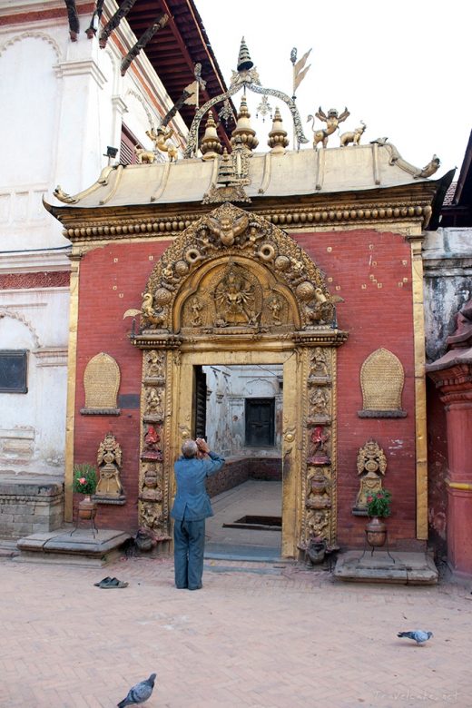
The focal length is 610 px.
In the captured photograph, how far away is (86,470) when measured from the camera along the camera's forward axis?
30.3ft

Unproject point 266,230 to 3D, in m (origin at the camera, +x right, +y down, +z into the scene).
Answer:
(0.44, -1.81, 8.93)

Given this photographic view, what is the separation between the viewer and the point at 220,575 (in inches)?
324

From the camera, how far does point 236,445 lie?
22.2 metres

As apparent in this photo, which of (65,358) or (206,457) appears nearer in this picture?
(206,457)

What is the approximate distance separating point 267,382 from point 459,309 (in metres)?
14.2

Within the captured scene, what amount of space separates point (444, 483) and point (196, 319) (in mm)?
4274

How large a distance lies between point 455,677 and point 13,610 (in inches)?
170

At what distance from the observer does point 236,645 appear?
542 centimetres

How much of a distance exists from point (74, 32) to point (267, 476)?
15.0 m

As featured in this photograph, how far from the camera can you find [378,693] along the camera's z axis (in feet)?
14.5

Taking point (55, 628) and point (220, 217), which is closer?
point (55, 628)

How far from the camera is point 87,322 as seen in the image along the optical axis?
9766 mm

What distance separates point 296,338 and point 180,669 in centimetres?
501

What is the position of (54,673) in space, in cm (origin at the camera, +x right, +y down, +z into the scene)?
(-140, 246, 473)

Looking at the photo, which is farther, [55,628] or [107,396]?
[107,396]

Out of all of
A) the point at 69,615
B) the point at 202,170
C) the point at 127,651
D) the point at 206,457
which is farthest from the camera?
the point at 202,170

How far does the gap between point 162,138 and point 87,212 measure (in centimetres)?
234

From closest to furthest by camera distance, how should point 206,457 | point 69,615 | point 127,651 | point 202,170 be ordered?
1. point 127,651
2. point 69,615
3. point 206,457
4. point 202,170

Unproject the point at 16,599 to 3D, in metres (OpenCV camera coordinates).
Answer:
(-2.42, 2.71, 6.75)

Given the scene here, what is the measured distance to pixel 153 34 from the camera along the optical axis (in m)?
14.0

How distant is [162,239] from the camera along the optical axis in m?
9.62

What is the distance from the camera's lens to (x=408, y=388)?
8477 mm
